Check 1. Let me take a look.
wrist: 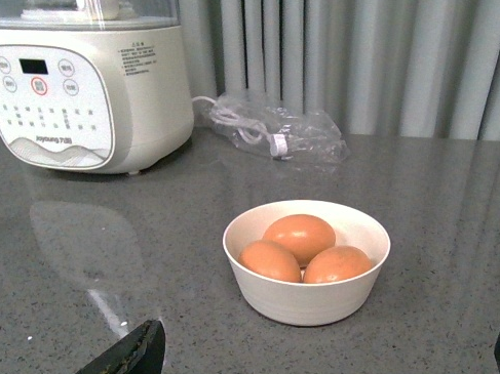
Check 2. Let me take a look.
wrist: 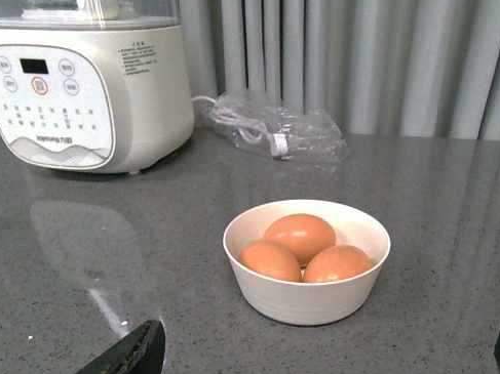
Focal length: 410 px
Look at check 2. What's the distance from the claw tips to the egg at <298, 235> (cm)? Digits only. 20.5
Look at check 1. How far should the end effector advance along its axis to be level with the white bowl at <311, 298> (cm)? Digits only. 12.4
